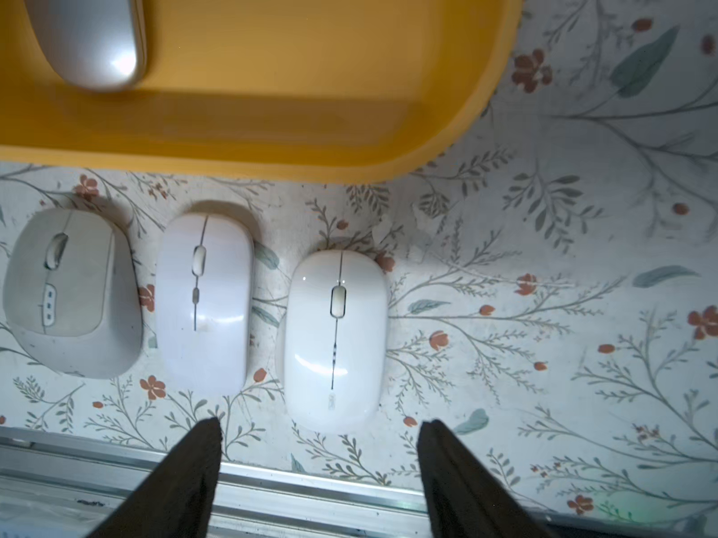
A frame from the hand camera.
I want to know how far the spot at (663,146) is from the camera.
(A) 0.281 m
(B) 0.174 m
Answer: B
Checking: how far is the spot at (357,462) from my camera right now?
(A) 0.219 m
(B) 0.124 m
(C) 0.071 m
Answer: A
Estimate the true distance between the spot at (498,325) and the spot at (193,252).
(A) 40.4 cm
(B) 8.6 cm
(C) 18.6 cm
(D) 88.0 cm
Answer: C
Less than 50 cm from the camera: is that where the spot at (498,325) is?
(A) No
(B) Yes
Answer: B
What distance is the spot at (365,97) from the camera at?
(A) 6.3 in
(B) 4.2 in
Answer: A
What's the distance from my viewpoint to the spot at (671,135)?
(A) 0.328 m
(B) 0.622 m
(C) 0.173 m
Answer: C
